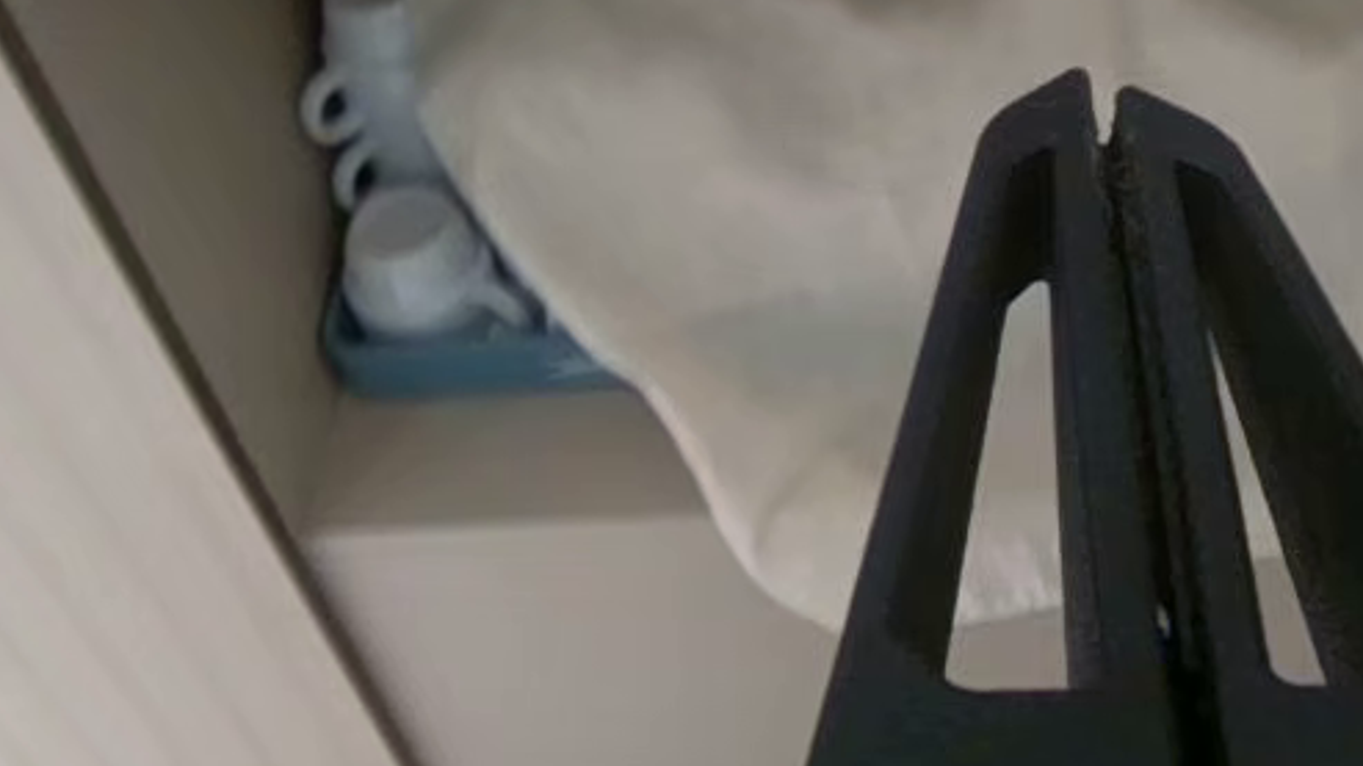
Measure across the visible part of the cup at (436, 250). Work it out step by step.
True span ≈ 7.0 cm
Edge pixels: (436, 192), (436, 335)
Span in the image = 335 − 192 = 143 px
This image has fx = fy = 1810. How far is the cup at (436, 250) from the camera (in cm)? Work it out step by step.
Distance from the camera = focal length × true span / span in the image = 1810 × 7.0 / 143 = 88.6 cm
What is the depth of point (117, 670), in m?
0.900
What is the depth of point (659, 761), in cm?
100.7
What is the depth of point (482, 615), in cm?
90.0
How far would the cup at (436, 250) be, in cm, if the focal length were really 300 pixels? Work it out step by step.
Distance from the camera = focal length × true span / span in the image = 300 × 7.0 / 143 = 14.7 cm
